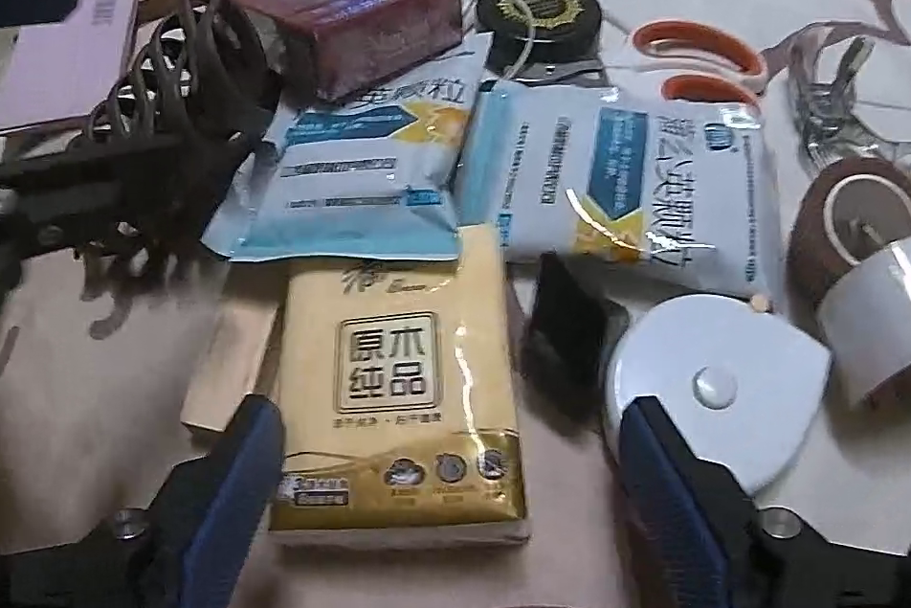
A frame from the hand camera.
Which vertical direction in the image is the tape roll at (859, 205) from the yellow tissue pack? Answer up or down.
Up.
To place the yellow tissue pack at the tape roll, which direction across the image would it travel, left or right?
Right.
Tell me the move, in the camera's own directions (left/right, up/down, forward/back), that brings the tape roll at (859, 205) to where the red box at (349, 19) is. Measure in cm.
Left by 13.8 centimeters, up by 5.6 centimeters, forward by 3.2 centimeters.
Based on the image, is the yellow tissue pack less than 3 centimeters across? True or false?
False.
